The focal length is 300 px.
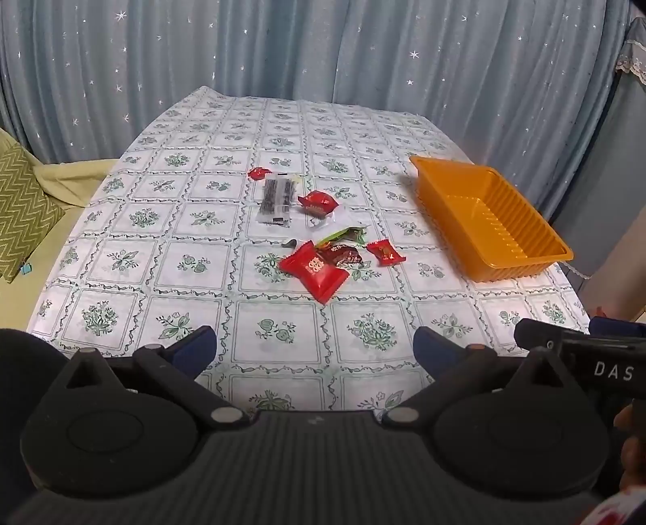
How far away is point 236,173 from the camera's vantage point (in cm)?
49.5

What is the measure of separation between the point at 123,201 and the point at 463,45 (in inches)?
44.70

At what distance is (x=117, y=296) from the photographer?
28.8 cm

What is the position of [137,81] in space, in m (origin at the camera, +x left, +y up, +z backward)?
(0.587, 0.578, -0.749)

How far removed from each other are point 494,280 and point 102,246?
1.790 feet

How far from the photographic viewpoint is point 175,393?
0.218ft

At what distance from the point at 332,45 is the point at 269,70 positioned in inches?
8.90

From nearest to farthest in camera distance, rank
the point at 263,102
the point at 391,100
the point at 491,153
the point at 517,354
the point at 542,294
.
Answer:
the point at 517,354 → the point at 542,294 → the point at 263,102 → the point at 391,100 → the point at 491,153

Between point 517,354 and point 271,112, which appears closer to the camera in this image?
point 517,354

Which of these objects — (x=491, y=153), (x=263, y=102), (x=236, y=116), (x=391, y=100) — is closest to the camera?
(x=236, y=116)

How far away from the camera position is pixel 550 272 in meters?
0.408

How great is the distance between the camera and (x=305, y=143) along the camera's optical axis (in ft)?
1.969

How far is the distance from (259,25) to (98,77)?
23.23 inches

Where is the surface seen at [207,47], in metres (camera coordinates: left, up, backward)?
(0.331, 0.643, -0.724)

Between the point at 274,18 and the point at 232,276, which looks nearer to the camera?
the point at 232,276

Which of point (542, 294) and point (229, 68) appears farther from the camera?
point (229, 68)

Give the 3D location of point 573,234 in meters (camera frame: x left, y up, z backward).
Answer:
(-1.194, 0.097, -1.004)

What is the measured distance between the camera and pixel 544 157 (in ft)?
3.446

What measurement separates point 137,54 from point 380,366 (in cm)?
106.4

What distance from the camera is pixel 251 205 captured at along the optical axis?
1.426 feet

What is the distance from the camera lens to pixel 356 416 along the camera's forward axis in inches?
2.37

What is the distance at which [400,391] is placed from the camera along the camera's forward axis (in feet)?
0.848

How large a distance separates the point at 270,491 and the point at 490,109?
124.8 cm
